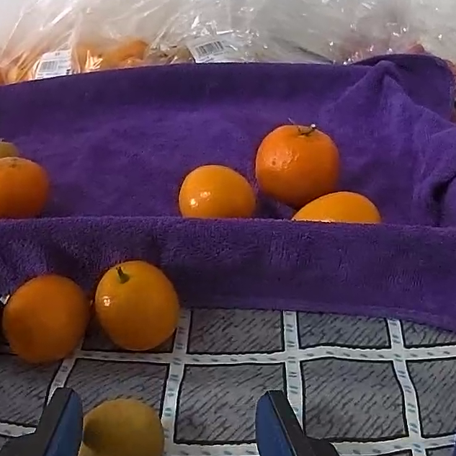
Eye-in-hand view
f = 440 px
Starting a slow upward pan at the bottom of the picture, which would a viewer see before the other: the large orange @ (297,159) or the small orange fruit @ (137,302)?
Answer:
The small orange fruit.
If the lens is focused on the large orange @ (297,159), should I tell the photographer to turn the focus nearer or farther to sharpen the yellow-green fruit @ (121,452)?
Answer:
Nearer.
In a camera coordinate system whose z axis points into the scene, would the large orange @ (297,159) sit at a lower z than the yellow-green fruit @ (121,452)?
Answer:
No.
For someone standing behind the camera and facing the same way, is the yellow-green fruit @ (121,452) to their left or right of the large orange @ (297,159)?
Answer:
Left.
Which side of centre, right or left, is the only one the small orange fruit @ (137,302) is present in?
Answer:
Left.
If the arm must stay on the far side of the large orange @ (297,159) from the small orange fruit @ (137,302), which side of the large orange @ (297,159) should it be on, left or right?
Answer:
Right.
